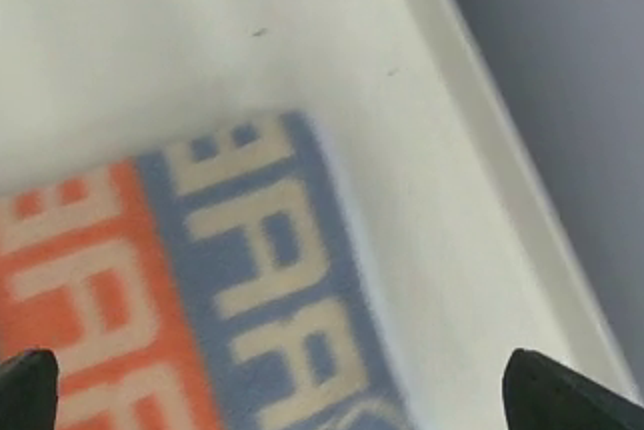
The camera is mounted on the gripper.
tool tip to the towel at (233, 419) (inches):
4.3
